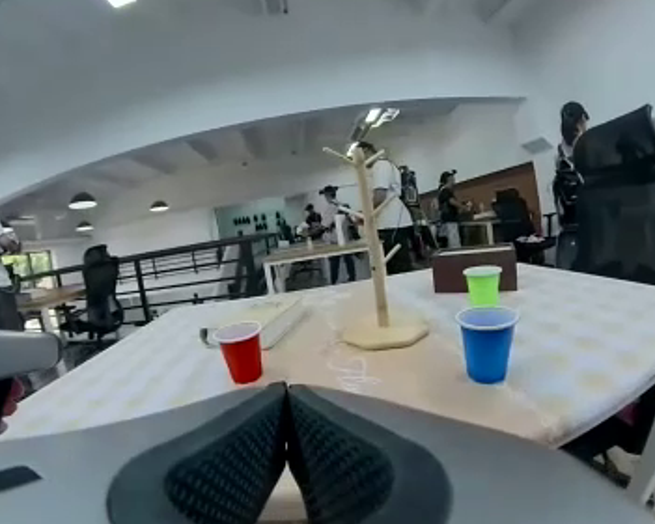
Question: Judge whether the point at (x=504, y=127) lies more than 1.9 metres away from the camera. (Y/N)
Answer: Y

Question: Can you tell how far the point at (x=293, y=47) is from the camera? Use a full sentence.
Answer: The point at (x=293, y=47) has a depth from the camera of 2.69 metres.

Question: What is the distance between the camera and the blue cup at (x=487, y=342)? Use a full sentence.
Answer: Looking through the camera, the blue cup at (x=487, y=342) is about 0.32 metres away.

Question: Could you estimate how far the mug tree at (x=377, y=239) is from the camera? Use a full sentence.
Answer: The estimated depth of the mug tree at (x=377, y=239) from the camera is 0.53 metres.

Question: Need depth of the point at (x=260, y=172) from the camera. Tell me briefly.
Answer: The scene depth at the point at (x=260, y=172) is 4.91 metres.

Question: Depth to the red cup at (x=243, y=353), please. Use a full sentence.
Answer: The camera is separated from the red cup at (x=243, y=353) by 0.41 metres.

Question: Find the depth of the green cup at (x=484, y=286). Use a full sentence.
Answer: The camera sees the green cup at (x=484, y=286) at a depth of 0.56 metres.

